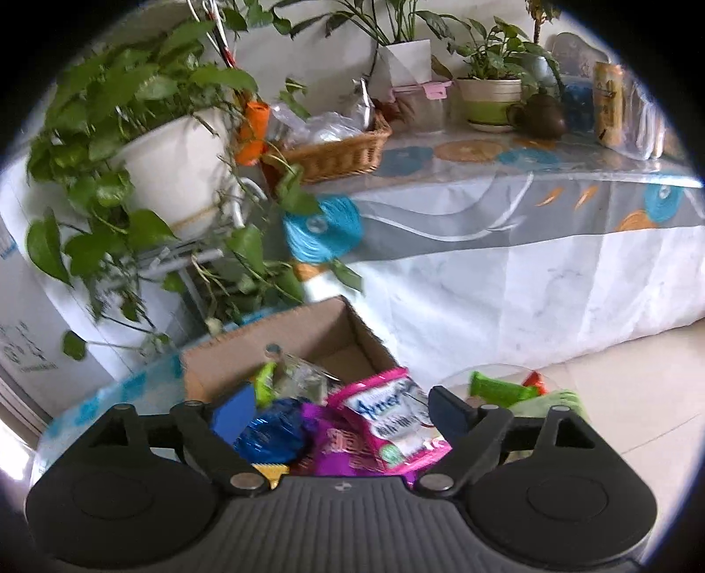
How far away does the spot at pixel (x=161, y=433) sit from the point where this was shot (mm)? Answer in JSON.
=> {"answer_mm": 74}
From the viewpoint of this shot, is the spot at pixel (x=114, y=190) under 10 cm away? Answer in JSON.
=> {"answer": false}
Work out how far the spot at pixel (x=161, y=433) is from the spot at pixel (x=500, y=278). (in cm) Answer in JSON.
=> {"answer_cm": 47.9}
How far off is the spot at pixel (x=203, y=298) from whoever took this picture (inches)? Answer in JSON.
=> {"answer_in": 26.5}
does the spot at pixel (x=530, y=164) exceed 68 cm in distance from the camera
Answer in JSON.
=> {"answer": false}
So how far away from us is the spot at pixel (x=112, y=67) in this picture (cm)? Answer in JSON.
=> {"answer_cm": 23.9}
